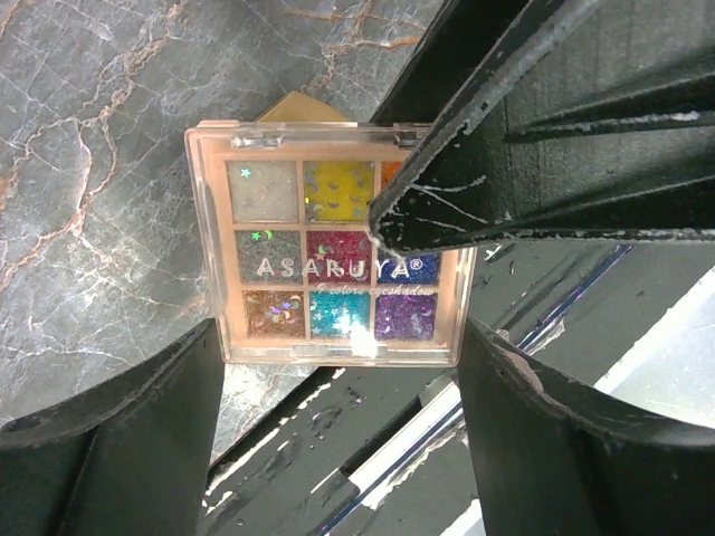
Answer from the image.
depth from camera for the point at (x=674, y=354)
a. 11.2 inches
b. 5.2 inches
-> a. 11.2 inches
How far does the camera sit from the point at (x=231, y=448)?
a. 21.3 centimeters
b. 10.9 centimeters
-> a. 21.3 centimeters
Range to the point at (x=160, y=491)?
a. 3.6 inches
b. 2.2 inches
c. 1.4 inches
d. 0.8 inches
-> a. 3.6 inches
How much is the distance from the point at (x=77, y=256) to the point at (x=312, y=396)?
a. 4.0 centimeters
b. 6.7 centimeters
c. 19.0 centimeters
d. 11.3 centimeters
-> d. 11.3 centimeters
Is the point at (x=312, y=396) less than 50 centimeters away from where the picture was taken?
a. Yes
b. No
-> a. Yes
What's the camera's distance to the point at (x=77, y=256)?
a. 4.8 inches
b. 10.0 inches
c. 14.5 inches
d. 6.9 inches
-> d. 6.9 inches
